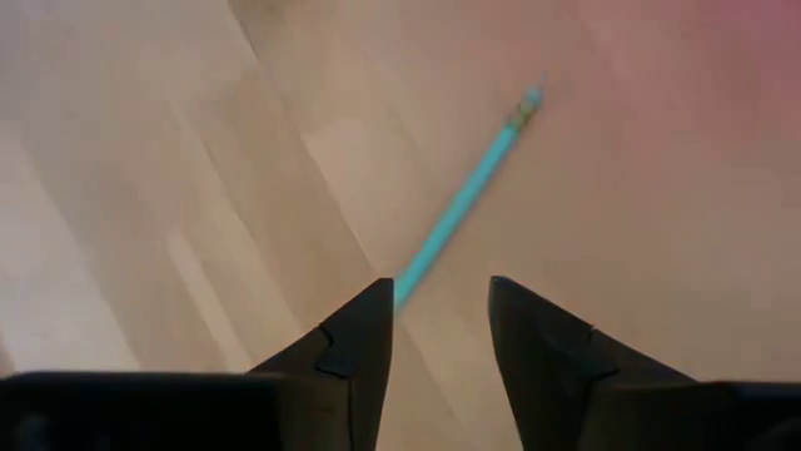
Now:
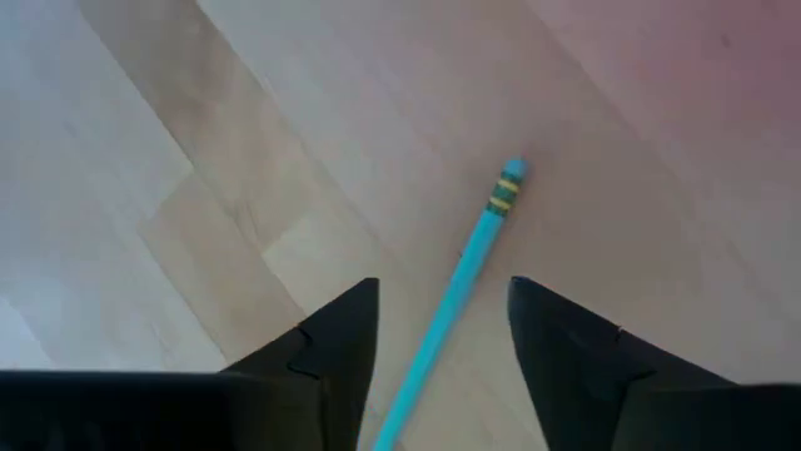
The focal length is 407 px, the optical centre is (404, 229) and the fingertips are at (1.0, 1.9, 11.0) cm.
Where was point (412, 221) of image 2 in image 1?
[442, 128]
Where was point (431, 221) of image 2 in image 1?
[457, 130]
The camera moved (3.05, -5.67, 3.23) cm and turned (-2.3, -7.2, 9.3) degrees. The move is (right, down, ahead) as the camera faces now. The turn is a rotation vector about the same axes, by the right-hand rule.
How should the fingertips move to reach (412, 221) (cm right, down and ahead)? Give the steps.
Match in image 1: (442, 128)
Lens distortion: small
Corrected for the turn = (442, 128) rotated by (2.3, 7.2, -9.3) degrees = (476, 99)
Parallax in y = 99 - 221 = -122 px
Pixels from centre = 99 - 229 = -130 px
Depth = (focal length × move down - pixels from centre × move ahead) / parallax = (407 × (-5.67) - (-130) × 3.23) / (-122) = (-2307.69 - (-419.9)) / (-122) = -1887.79 / (-122) = 15.5 cm
Right of the camera = (x - centre x) × depth / focal length = (412 - 404) × 15.5 / 407 = 0.3 cm
Down from the camera = (y - centre y) × depth / focal length = (221 - 229) × 15.5 / 407 = -0.3 cm
From the fingertips = (right, down, depth) - fingertips = (0.3, -0.3, 15.5) - (1.0, 1.9, 11.0) = (-0.7, -2.2, 4.5) cm
Between the fingers? no
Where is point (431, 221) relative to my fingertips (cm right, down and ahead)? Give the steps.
Match in image 1: (457, 130)
Lens distortion: small
Corrected for the turn = (457, 130) rotated by (2.3, 7.2, -9.3) degrees = (492, 98)
Parallax in y = 98 - 221 = -123 px
Pixels from centre = 98 - 229 = -131 px
Depth = (focal length × move down - pixels from centre × move ahead) / parallax = (407 × (-5.67) - (-131) × 3.23) / (-123) = (-2307.69 - (-423.13)) / (-123) = -1884.56 / (-123) = 15.3 cm
Right of the camera = (x - centre x) × depth / focal length = (431 - 404) × 15.3 / 407 = 1.0 cm
Down from the camera = (y - centre y) × depth / focal length = (221 - 229) × 15.3 / 407 = -0.3 cm
From the fingertips = (right, down, depth) - fingertips = (1.0, -0.3, 15.3) - (1.0, 1.9, 11.0) = (0.0, -2.2, 4.3) cm
Between the fingers? no
